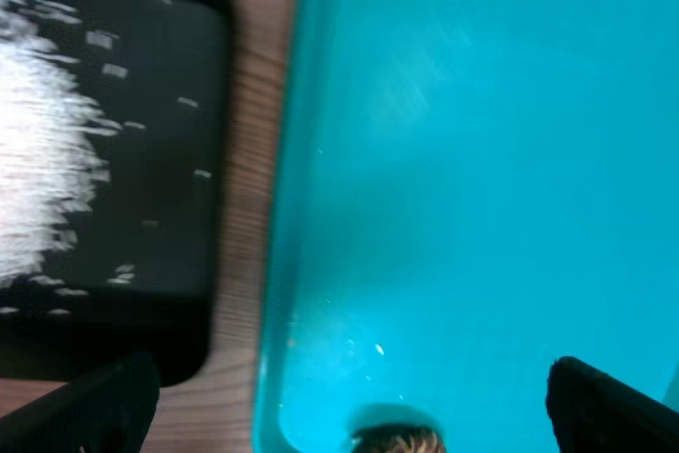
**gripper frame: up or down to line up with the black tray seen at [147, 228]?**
Down.

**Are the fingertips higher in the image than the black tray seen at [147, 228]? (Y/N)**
N.

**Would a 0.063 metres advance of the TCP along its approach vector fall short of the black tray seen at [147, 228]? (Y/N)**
Y.

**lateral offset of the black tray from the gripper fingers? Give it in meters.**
0.106 metres left.

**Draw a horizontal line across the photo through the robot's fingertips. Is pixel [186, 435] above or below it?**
Below.

